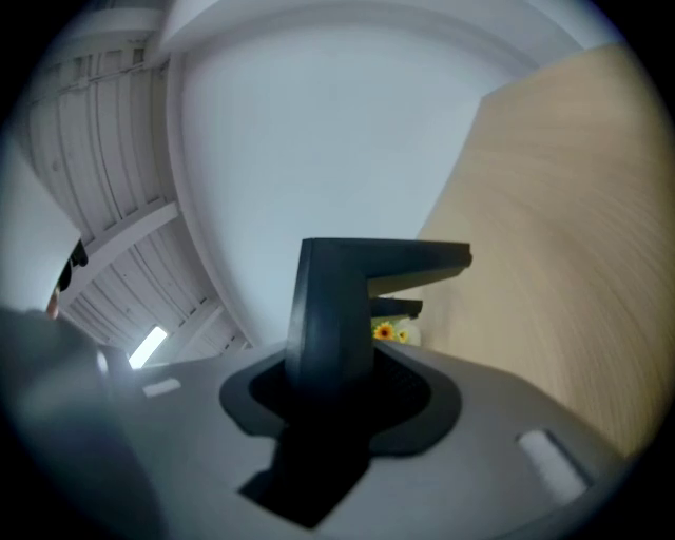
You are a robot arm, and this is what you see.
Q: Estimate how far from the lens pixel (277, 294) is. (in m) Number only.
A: 1.505
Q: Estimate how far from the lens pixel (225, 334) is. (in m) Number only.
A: 2.733
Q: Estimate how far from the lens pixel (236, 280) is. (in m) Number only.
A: 1.602
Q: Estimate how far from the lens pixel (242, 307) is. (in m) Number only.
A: 2.102
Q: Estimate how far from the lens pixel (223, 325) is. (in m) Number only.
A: 2.598
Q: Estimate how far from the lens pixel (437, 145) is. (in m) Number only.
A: 0.445
